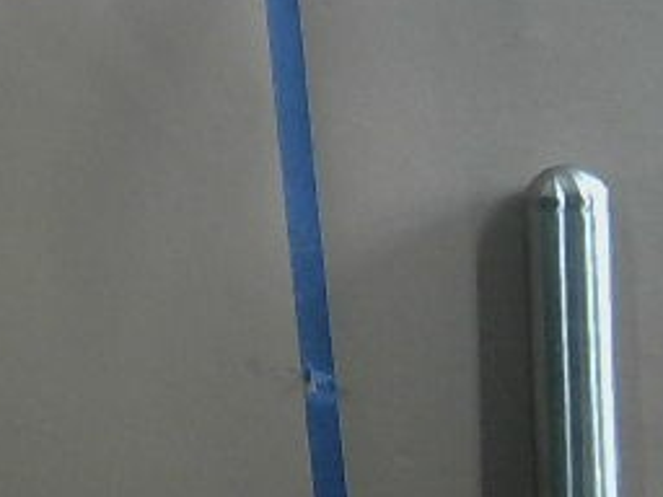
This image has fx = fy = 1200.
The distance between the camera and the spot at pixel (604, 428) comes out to 36.5 centimeters.
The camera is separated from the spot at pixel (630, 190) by 37.8 centimeters.
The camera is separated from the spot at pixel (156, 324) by 35.8 centimeters.
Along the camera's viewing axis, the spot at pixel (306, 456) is 37.0 centimeters out.
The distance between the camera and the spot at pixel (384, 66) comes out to 36.2 centimeters.
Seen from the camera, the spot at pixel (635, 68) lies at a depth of 37.5 centimeters.
